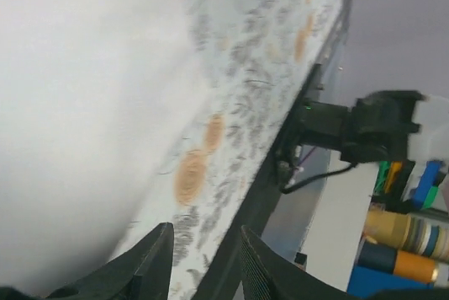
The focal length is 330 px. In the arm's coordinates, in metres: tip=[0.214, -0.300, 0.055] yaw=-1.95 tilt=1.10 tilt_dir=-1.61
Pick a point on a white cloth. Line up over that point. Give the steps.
White cloth: pixel (75, 84)
Spot straight below the gripper: (111, 198)
Error right in the picture ~ -0.008 m
Error up in the picture ~ 0.059 m
Picture right, in the arm's axes = (cos(yaw), sin(yaw)) = (cos(-1.95), sin(-1.95)) = (-0.370, -0.929)
Picture up, in the arm's axes = (-sin(yaw), cos(yaw)) = (0.929, -0.370)
Move = error right * picture right + error up * picture up = -0.008 * (-0.370, -0.929) + 0.059 * (0.929, -0.370) = (0.058, -0.014) m
Goal = tip + move = (0.214, -0.300) + (0.058, -0.014) = (0.272, -0.314) m
Distance to move = sqrt(0.058**2 + (-0.014)**2) = 0.060 m
Lined up before moving (within 0.02 m)? 0.060 >= 0.02, so no
